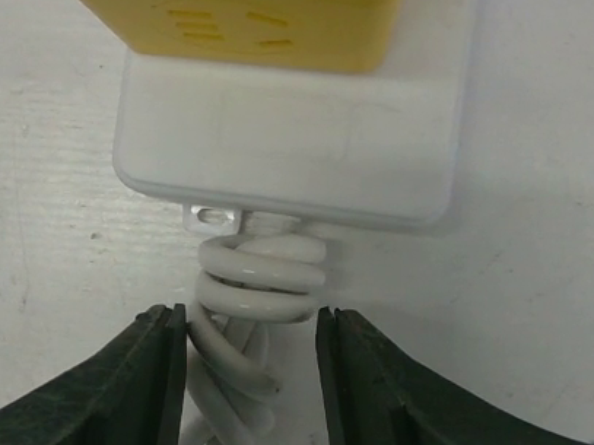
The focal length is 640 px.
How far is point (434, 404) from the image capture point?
85 millimetres

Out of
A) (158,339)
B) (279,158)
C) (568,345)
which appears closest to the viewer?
(158,339)

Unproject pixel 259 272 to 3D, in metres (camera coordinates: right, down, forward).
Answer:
(-0.010, 0.013, 0.161)

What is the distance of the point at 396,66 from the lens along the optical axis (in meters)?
0.148

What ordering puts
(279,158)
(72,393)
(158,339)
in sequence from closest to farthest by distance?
(72,393) < (158,339) < (279,158)

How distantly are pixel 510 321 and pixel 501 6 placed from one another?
84 mm

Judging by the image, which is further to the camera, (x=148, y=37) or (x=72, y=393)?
(x=148, y=37)

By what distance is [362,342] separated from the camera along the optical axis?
11.2cm

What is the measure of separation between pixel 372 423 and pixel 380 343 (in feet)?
0.098

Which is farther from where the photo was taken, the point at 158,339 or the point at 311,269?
the point at 311,269

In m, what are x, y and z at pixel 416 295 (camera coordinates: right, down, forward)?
(0.032, 0.020, 0.173)

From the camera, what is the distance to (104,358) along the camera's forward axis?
10.4cm

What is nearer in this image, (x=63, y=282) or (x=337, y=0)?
(x=337, y=0)

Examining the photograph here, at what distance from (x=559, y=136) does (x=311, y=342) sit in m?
0.086

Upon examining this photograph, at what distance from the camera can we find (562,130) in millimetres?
173

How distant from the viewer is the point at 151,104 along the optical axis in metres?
0.150

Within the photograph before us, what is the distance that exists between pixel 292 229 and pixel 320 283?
0.018m

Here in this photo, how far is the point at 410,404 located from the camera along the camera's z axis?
85 mm

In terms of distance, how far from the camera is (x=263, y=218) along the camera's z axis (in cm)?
17.2

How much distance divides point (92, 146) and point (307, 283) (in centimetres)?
7.1

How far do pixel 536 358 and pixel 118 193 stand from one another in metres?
0.122

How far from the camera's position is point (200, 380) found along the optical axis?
0.510ft

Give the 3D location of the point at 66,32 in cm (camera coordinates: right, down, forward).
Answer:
(-6.5, -5.3, 17.5)
